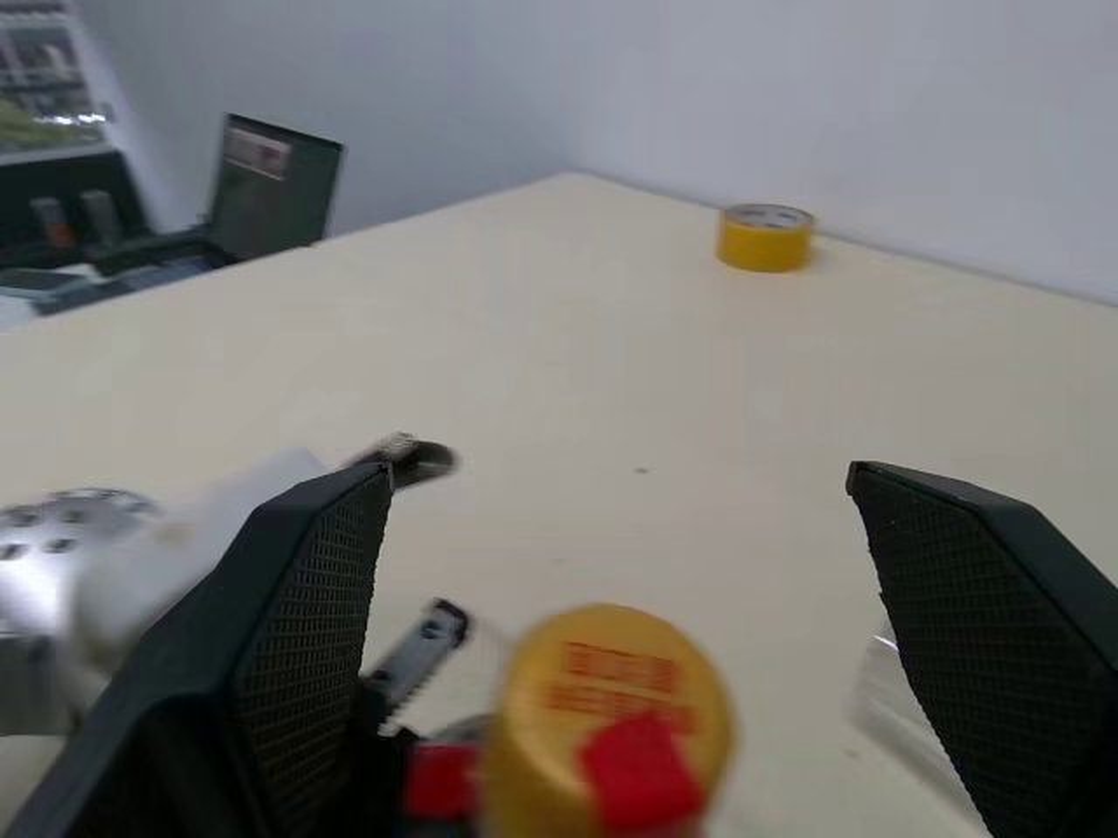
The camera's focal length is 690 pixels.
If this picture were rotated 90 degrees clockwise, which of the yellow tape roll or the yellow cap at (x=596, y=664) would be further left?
the yellow cap
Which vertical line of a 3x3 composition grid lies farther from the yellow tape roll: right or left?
left
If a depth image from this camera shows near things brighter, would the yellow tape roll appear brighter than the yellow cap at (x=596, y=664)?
no
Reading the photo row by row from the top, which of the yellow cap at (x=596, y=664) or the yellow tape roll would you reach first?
the yellow tape roll
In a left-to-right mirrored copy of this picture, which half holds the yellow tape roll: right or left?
left
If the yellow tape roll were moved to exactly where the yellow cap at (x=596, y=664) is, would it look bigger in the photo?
yes
